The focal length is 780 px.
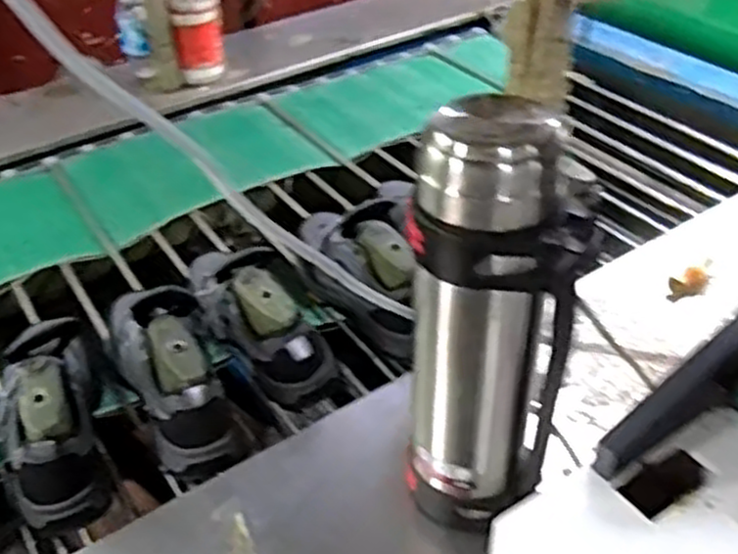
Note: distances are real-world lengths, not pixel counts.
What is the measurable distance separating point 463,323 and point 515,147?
0.159 metres

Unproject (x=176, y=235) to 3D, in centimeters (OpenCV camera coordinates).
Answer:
(-39.5, -8.5, 160.0)

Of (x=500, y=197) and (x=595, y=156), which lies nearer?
(x=500, y=197)

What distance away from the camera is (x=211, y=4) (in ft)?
4.567

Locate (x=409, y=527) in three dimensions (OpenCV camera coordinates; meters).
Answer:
(0.039, 0.240, 0.748)

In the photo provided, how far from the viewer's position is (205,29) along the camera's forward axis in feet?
4.581

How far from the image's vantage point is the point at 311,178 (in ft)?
4.223

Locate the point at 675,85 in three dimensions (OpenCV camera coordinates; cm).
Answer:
(59.0, -36.8, 150.0)

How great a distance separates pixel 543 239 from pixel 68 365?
53.5cm

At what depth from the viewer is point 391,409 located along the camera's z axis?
84.4 centimetres

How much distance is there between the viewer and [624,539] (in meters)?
0.566

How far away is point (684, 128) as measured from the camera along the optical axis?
143.9 cm

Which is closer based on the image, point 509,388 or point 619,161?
point 509,388

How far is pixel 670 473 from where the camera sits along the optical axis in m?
0.619

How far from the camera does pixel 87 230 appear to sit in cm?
114.3

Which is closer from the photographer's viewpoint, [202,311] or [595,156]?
[202,311]

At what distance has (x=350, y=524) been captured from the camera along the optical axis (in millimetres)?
748

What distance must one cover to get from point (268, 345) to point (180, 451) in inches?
5.64

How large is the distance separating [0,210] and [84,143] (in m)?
0.210

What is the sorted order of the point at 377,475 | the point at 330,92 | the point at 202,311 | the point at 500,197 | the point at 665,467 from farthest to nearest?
1. the point at 330,92
2. the point at 202,311
3. the point at 377,475
4. the point at 665,467
5. the point at 500,197

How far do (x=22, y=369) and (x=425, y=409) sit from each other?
41.4 cm

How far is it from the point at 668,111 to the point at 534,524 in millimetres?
1105

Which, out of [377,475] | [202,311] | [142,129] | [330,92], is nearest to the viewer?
[377,475]
